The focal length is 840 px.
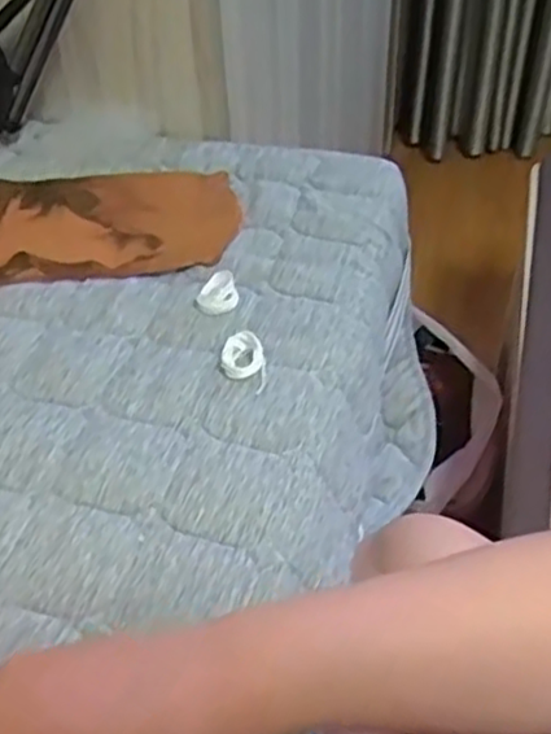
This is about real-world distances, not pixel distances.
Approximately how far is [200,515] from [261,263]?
0.672 ft

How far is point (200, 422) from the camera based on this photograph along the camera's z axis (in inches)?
19.55

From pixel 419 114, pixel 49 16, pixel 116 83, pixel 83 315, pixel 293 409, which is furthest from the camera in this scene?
pixel 419 114

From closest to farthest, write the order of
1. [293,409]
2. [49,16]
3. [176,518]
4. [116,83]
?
[176,518], [293,409], [49,16], [116,83]

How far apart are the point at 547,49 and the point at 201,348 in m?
1.274

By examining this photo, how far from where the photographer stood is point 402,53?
1.619 meters

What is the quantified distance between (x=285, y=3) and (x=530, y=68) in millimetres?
912

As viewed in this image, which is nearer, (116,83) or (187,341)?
(187,341)

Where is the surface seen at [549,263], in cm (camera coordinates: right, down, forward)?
(33.9, -12.8, 105.4)

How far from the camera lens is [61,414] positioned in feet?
1.640

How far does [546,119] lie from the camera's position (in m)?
1.881

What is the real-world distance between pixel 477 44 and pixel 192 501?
1.286 metres

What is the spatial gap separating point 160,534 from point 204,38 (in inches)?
15.81

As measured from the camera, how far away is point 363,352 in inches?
21.45

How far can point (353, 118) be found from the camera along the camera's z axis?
118.0 cm

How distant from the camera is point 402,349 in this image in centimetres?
77.3

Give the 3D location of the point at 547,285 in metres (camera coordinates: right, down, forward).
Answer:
(0.331, -0.099, 1.034)

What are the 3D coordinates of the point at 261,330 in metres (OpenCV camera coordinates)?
(-0.009, -0.024, 0.542)

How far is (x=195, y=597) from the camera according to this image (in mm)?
419

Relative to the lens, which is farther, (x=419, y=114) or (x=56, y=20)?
(x=419, y=114)

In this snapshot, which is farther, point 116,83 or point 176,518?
point 116,83

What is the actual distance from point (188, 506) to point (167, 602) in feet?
0.185

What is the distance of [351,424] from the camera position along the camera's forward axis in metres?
0.531
